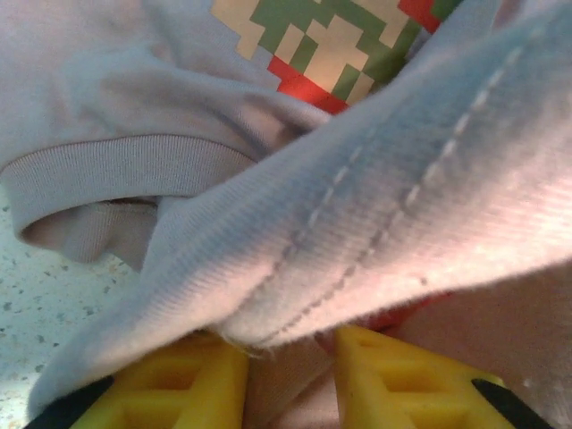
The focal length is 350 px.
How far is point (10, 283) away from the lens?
14.0 centimetres

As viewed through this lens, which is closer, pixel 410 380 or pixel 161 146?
pixel 410 380

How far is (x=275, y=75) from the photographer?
0.13m

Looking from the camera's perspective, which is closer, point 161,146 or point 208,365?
point 208,365

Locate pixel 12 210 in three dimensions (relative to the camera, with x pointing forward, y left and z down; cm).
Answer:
(13.0, 10.3, -0.1)

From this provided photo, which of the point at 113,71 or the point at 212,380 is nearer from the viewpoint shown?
the point at 212,380

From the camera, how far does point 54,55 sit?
0.449ft

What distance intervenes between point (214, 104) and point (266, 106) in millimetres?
18

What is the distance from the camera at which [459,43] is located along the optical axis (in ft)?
0.46

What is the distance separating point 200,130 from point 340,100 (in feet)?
0.20

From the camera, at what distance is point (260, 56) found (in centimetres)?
13.1

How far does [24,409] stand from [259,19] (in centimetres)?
17.7

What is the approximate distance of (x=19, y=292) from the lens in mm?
141

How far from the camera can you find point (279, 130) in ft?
0.42

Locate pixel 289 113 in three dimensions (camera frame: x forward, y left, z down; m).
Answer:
(0.125, -0.001, -0.036)

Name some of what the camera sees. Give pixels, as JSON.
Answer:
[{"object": "double-stitched hem", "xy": [374, 222]}]

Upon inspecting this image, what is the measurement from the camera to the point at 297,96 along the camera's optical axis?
13.7 cm

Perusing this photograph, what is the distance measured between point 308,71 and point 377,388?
11.7cm
